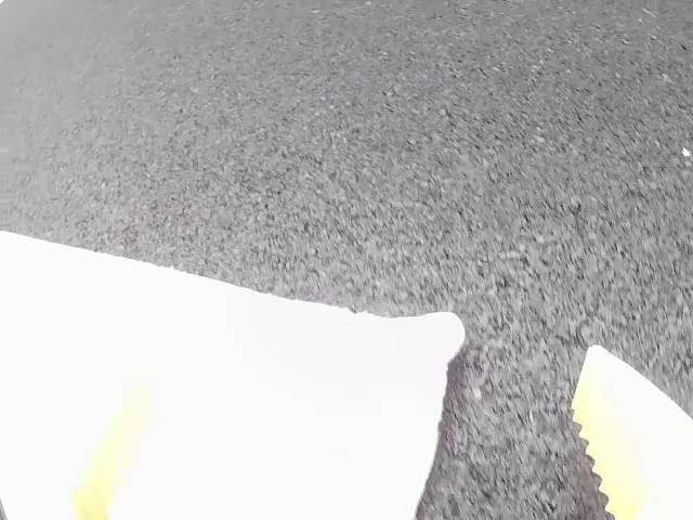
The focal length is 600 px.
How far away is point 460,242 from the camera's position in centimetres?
16.5

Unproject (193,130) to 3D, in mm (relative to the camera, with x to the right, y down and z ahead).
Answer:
(-65, -57, 230)

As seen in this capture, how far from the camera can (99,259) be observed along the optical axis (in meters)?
0.205

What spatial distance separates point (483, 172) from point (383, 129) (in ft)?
0.134

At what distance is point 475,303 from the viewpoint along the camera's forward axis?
6.03 inches

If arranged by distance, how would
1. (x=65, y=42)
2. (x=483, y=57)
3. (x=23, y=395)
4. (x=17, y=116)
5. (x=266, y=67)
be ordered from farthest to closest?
(x=65, y=42), (x=17, y=116), (x=266, y=67), (x=483, y=57), (x=23, y=395)

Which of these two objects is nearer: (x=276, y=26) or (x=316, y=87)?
(x=316, y=87)

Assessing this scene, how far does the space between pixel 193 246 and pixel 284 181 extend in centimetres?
3.7

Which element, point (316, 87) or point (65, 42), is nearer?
point (316, 87)

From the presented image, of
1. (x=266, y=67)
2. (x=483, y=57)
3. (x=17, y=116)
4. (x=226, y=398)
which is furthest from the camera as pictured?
(x=17, y=116)

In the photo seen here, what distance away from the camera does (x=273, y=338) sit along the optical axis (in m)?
0.164

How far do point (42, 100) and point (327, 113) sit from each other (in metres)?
0.209

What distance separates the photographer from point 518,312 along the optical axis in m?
0.148

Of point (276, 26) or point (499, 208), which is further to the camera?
point (276, 26)

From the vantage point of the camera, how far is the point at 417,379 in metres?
0.146

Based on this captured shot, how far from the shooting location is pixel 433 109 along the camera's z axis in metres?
0.197

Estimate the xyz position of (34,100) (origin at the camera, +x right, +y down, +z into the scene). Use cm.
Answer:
(-20.2, -10.8, 31.0)

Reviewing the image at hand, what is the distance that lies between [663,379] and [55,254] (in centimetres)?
21.9

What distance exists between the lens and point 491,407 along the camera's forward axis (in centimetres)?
13.7

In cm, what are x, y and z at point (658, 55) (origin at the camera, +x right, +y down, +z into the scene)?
(11.6, -8.2, 18.5)

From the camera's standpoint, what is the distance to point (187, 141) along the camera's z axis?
0.745ft

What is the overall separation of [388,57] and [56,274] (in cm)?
15.5

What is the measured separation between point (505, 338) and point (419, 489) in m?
0.043
